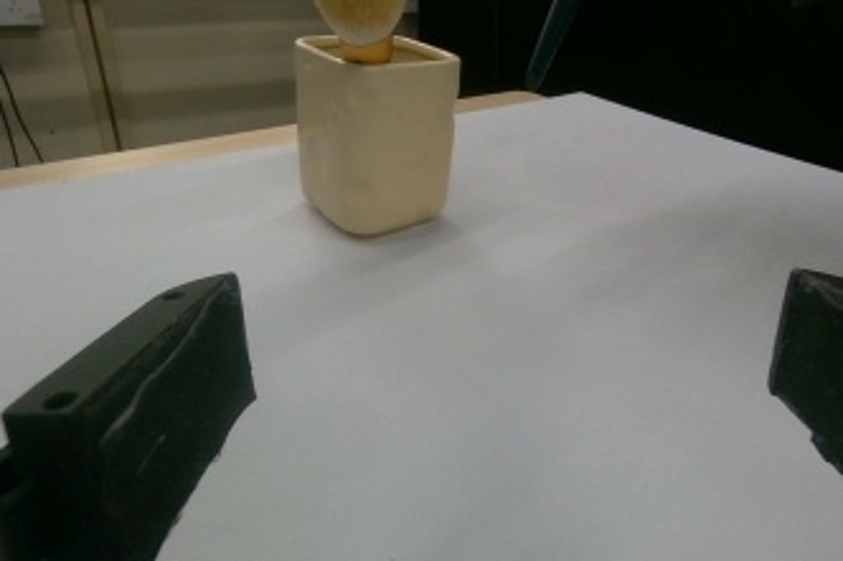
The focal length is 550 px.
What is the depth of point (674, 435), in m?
0.235
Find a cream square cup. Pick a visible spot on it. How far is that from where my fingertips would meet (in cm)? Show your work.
Where the fingertips would meet: at (502, 293), depth: about 11.4 cm
Cream square cup: at (374, 110), depth: about 30.5 cm
Forward = object depth - fingertip depth = 30.5 - 11.4 = 19.1 cm
Right of the fingertips: about -5.4 cm
Down from the fingertips: about -8.9 cm
Distance = sqrt(forward^2 + right^2 + down^2) = sqrt(19.1^2 + (-5.4)^2 + (-8.9)^2) = 21.8 cm
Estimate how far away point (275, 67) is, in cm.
159.0
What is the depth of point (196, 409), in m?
0.075
